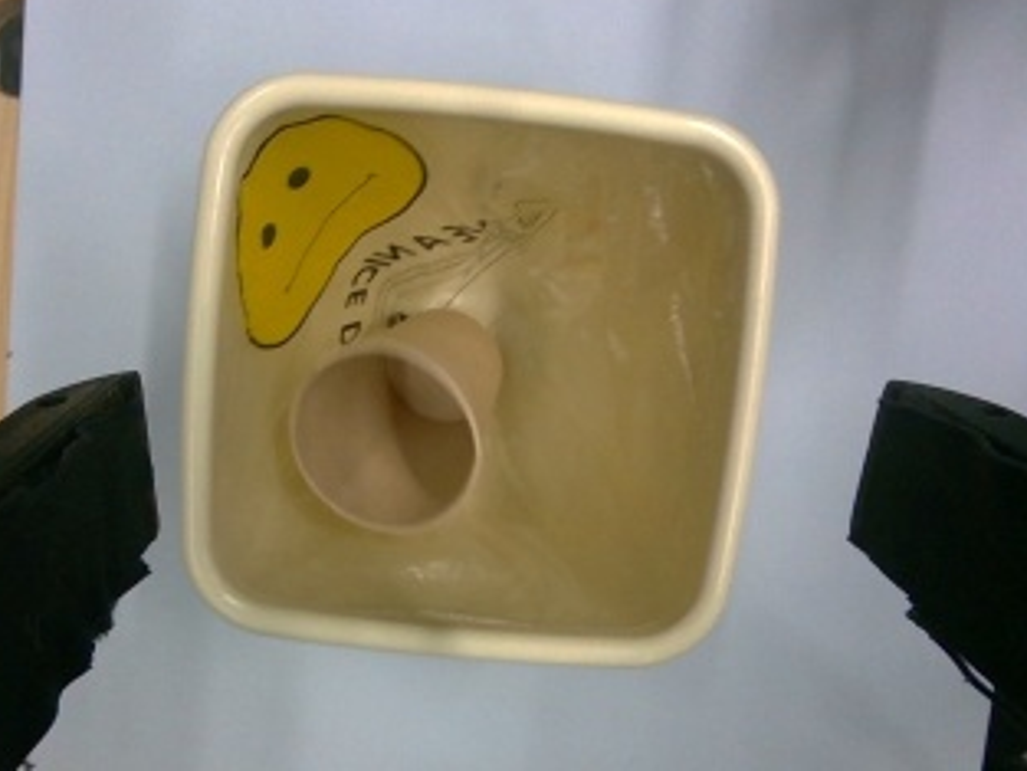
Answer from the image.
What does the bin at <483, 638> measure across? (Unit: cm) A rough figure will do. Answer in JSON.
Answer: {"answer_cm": 16}
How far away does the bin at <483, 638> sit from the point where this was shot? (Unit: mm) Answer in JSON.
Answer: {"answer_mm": 200}
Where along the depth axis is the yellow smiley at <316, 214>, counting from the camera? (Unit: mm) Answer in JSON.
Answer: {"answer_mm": 238}
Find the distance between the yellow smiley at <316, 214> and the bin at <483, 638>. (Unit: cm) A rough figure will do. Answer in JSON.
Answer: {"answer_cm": 14}
